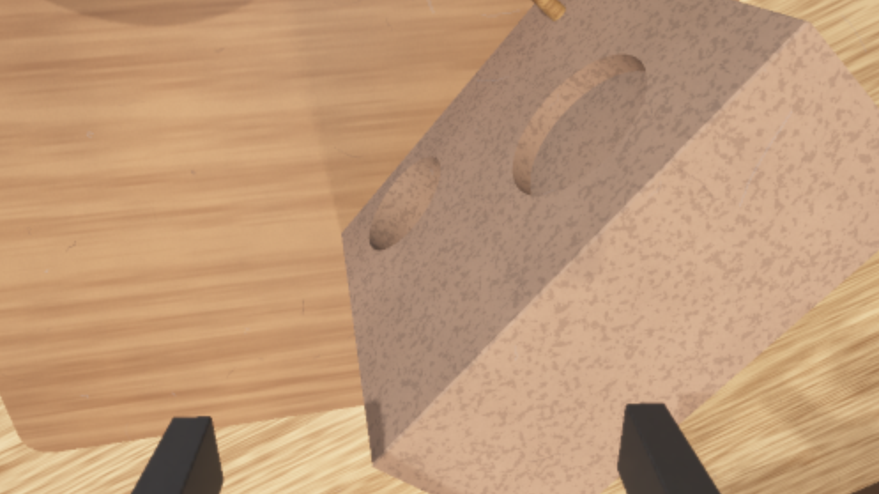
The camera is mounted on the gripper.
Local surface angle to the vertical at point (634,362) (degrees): 90°
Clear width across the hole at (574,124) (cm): 4.3 cm
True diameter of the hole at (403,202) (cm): 3.7 cm
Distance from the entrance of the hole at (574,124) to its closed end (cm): 0.7 cm
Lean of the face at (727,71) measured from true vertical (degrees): 0°
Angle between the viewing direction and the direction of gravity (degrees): 32°
